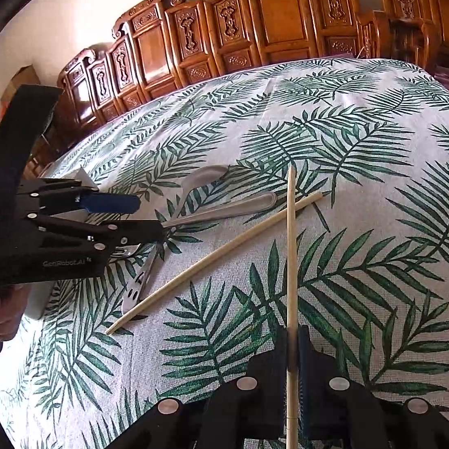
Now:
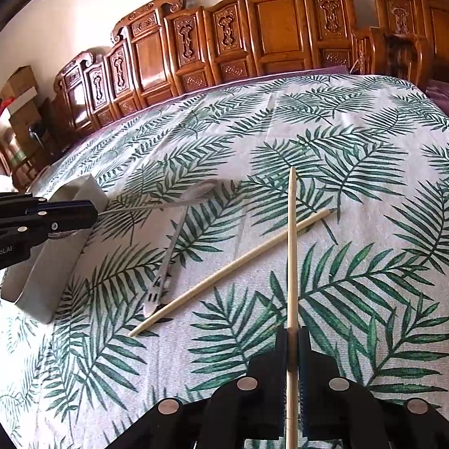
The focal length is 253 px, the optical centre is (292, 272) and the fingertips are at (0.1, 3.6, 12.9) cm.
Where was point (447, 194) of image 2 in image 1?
out of view
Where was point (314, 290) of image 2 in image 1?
[299, 286]
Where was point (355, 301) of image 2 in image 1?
[347, 298]
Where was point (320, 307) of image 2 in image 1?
[305, 305]
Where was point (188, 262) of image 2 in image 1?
[167, 254]
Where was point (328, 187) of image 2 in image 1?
[323, 168]
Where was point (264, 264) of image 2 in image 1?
[245, 255]
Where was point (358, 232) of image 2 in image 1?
[355, 218]
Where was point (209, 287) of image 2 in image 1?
[185, 281]
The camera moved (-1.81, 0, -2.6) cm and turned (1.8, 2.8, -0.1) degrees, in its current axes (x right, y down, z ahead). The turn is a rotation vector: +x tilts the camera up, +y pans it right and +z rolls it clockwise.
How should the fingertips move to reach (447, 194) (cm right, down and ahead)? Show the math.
In image 1: out of view, so can't triangulate
Depth ≈ 20.7 cm
Right of the camera ≈ 15.3 cm
Down from the camera ≈ -7.7 cm
From the fingertips = (right, down, depth) − fingertips = (15.3, -7.7, 20.7) − (0.1, 3.6, 12.9) = (15.2, -11.3, 7.8) cm
Would the fingertips close on that exact spot? no
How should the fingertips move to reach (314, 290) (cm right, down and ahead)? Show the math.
In image 1: (299, 286)
Lens distortion: small
Corrected for the turn = (299, 286) rotated by (-1.8, -2.8, 0.1) degrees = (287, 294)
Shift in x = 287 − 314 = -27 px
Pixels from centre = 287 − 292 = -5 px
Depth = (focal length × move right − pixels from centre × move ahead) ÷ shift = (253 × (-1.81) − (-5) × (-2.6)) ÷ (-27) = (-457.93 − 13) ÷ (-27) = -470.93 ÷ (-27) = 17.4 cm
Right of the camera = (x − centre x) × depth ÷ focal length = (314 − 292) × 17.4 ÷ 253 = 1.5 cm
Down from the camera = (y − centre y) × depth ÷ focal length = (290 − 272) × 17.4 ÷ 253 = 1.2 cm
From the fingertips = (right, down, depth) − fingertips = (1.5, 1.2, 17.4) − (0.1, 3.6, 12.9) = (1.4, -2.4, 4.5) cm
Would the fingertips close on that exact spot? no
